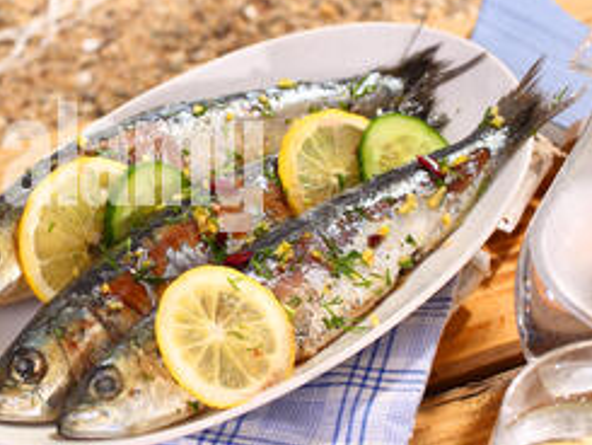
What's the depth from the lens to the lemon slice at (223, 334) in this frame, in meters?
Somewhere near 0.578 m.
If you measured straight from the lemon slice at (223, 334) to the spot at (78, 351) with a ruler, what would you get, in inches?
Somewhere around 2.6 in.
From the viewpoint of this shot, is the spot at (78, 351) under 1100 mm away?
Yes.
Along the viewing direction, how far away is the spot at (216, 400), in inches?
The depth is 22.3 in.
